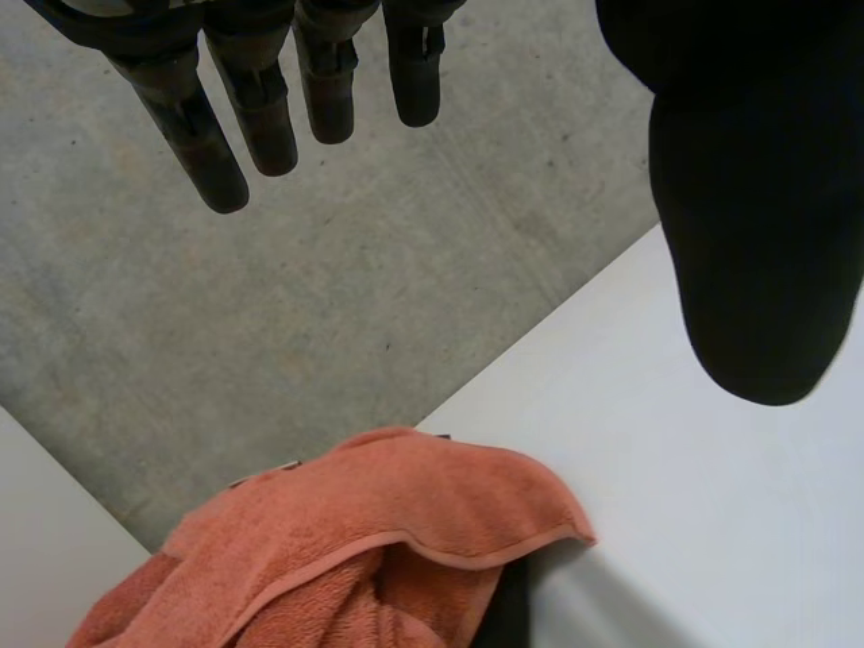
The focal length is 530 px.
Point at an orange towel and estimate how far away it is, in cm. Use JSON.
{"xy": [365, 542], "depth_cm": 25.7}
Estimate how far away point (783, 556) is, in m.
0.220
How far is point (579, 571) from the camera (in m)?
0.282
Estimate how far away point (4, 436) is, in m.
0.532
